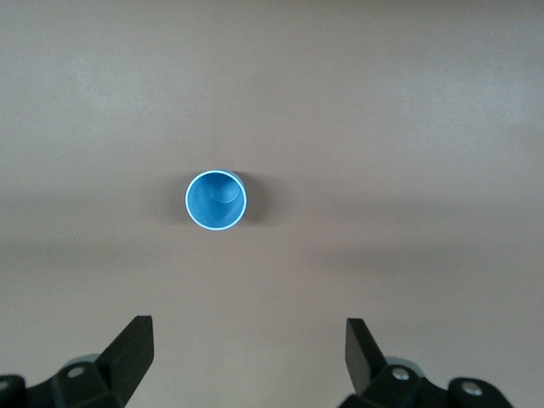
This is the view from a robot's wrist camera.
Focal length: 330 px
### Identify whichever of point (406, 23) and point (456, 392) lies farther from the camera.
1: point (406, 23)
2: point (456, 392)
1: point (406, 23)

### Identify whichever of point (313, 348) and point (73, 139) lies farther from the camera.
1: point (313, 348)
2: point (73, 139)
1: point (313, 348)

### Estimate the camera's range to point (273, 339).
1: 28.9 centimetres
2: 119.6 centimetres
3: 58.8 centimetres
3: 58.8 centimetres

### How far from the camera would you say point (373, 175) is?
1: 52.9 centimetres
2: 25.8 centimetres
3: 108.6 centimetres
1: 52.9 centimetres

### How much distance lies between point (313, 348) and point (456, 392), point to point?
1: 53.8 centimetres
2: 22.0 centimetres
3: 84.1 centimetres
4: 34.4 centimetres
1: 53.8 centimetres

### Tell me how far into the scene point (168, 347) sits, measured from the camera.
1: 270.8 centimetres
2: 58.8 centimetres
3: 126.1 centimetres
2: 58.8 centimetres

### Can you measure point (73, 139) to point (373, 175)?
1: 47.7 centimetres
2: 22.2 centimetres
1: 47.7 centimetres

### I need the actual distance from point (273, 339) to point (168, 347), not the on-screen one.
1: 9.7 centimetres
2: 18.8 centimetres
2: 18.8 centimetres

